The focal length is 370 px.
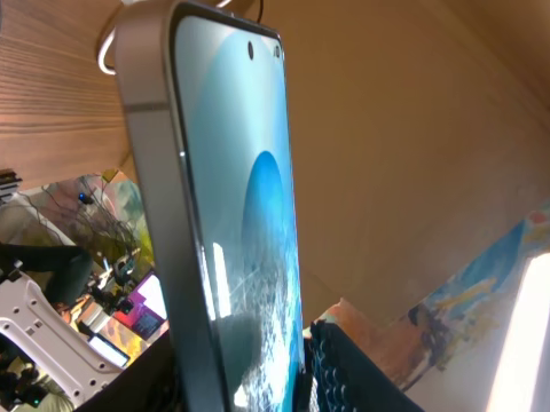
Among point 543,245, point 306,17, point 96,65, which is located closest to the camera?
point 96,65

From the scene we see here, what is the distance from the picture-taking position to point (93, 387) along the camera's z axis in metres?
0.395

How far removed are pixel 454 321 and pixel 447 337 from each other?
128mm

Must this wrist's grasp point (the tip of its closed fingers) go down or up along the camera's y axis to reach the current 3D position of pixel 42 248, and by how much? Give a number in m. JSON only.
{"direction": "down", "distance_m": 0.168}

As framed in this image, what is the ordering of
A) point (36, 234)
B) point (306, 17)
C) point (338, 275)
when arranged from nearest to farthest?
point (306, 17) < point (338, 275) < point (36, 234)

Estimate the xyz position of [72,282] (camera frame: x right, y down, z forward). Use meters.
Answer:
(-0.953, 0.359, 1.706)

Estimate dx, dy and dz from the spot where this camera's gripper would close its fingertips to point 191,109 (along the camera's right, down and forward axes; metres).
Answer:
(-0.007, -0.048, -0.043)

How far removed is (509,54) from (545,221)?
190.6cm

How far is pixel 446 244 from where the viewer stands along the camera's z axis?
89.6 cm

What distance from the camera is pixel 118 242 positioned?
7.556 feet

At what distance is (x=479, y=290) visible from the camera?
240.8cm

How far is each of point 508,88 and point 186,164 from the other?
35.90 inches

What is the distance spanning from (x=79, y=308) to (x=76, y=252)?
1.045 feet

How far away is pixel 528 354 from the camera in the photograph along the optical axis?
73.32 inches

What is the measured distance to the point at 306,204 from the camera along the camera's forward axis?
908 millimetres

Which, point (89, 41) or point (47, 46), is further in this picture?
point (89, 41)

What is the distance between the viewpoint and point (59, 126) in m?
0.563

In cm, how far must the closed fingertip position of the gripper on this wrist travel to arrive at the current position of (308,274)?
87.8

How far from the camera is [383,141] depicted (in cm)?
84.9

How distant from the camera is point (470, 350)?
2.325 meters

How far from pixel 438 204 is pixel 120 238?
200.4 centimetres

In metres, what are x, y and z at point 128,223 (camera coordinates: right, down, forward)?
(-0.943, 0.114, 2.358)

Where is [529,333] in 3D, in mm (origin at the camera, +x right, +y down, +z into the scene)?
(1283, 644, 1895)

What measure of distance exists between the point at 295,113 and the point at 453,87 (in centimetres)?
34.0

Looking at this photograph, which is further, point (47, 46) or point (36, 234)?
point (36, 234)

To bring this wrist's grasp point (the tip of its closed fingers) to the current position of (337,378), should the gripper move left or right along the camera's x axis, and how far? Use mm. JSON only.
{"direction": "right", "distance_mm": 17}

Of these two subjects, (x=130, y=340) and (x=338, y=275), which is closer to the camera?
(x=338, y=275)
